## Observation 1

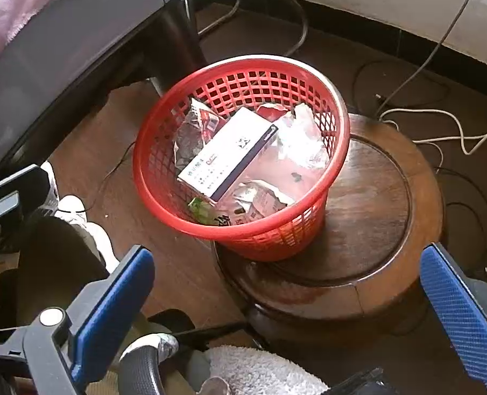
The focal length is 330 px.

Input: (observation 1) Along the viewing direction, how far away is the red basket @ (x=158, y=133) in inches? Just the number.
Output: 13.5
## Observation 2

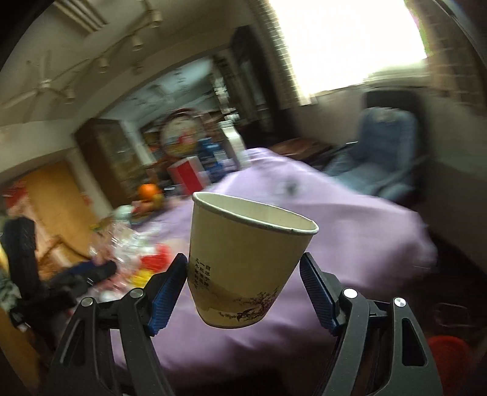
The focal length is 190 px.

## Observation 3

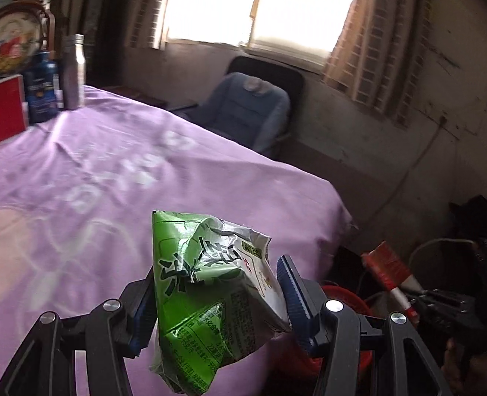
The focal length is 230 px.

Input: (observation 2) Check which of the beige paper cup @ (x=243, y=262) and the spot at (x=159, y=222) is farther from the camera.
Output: spot at (x=159, y=222)
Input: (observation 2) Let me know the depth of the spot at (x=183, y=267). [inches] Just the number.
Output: 4.1
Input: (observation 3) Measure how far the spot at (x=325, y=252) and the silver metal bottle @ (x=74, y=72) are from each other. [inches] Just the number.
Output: 26.8
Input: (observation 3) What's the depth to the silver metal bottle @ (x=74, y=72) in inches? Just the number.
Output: 16.1
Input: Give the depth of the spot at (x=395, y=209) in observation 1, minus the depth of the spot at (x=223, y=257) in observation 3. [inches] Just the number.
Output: 12.3
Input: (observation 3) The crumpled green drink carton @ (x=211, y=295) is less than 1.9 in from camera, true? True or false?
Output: false
